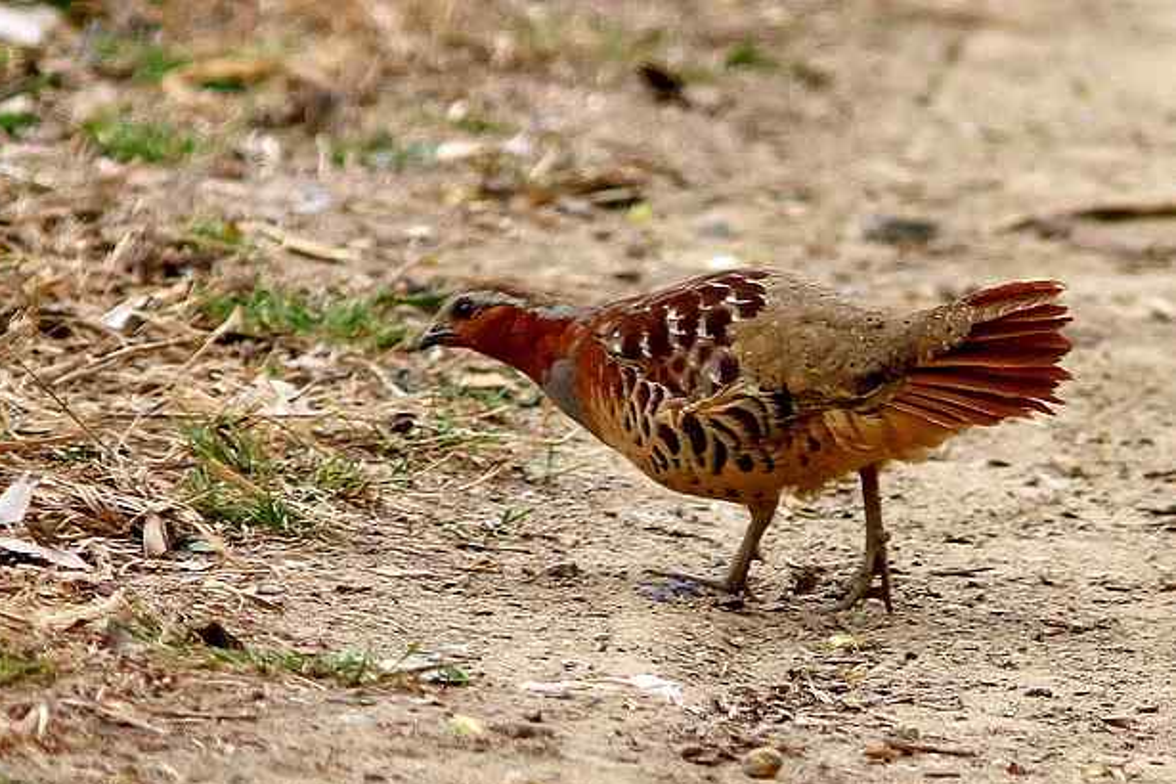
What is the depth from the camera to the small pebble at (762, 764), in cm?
907.8
